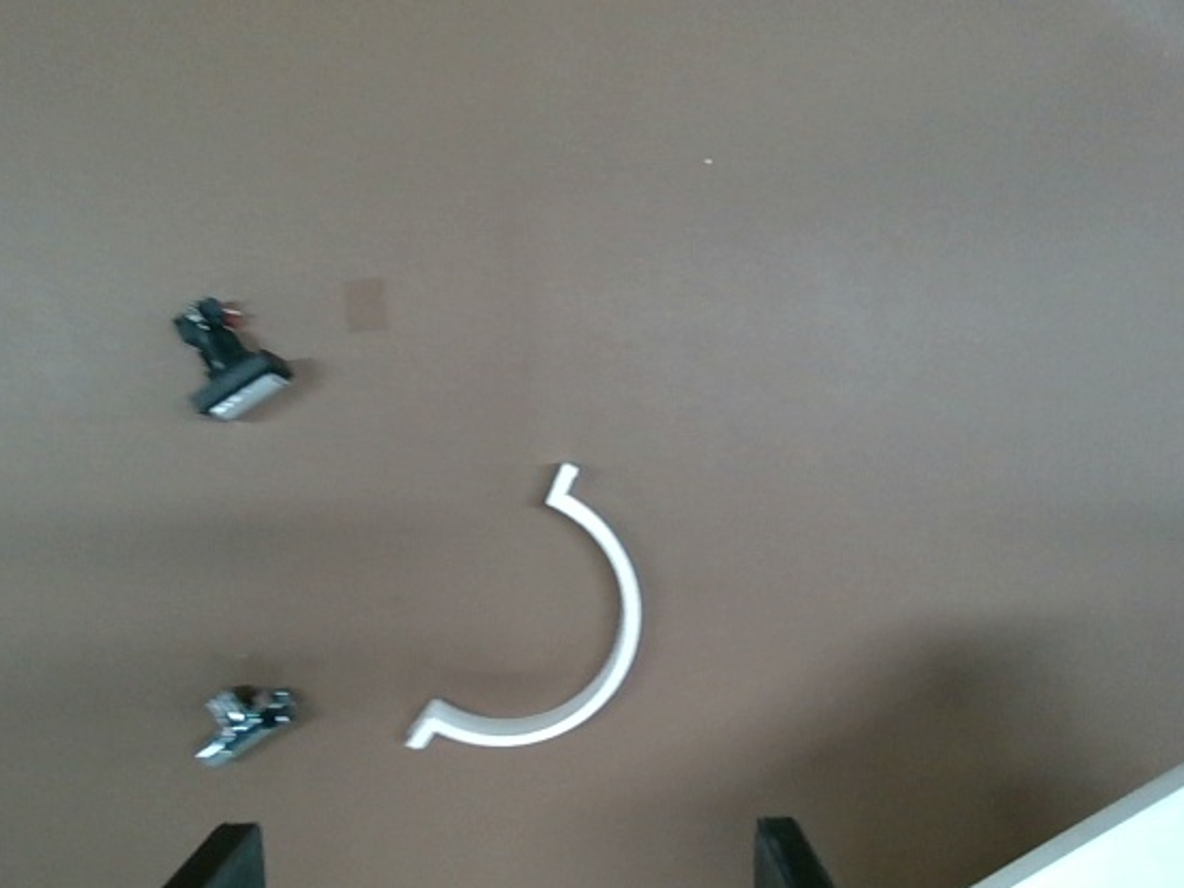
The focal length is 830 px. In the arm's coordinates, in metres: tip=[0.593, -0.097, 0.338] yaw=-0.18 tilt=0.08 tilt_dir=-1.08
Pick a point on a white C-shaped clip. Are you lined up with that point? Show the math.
White C-shaped clip: at (629, 618)
Where the gripper would land: (522, 543)
Gap right in the picture ≈ 0.063 m
Gap up in the picture ≈ -0.046 m
Picture right, in the arm's axes = (cos(yaw), sin(yaw)) = (cos(-0.18), sin(-0.18)) = (0.984, -0.179)
Picture up, in the arm's axes = (-sin(yaw), cos(yaw)) = (0.179, 0.984)
Move = gap right * picture right + gap up * picture up = 0.063 * (0.984, -0.179) + (-0.046) * (0.179, 0.984) = (0.054, -0.057) m
Goal = tip + move = (0.593, -0.097) + (0.054, -0.057) = (0.647, -0.154) m
Length of the move = sqrt(0.054^2 + (-0.057)^2) = 0.079 m
Lined up (within 0.02 m)? 0.079 >= 0.02, so no
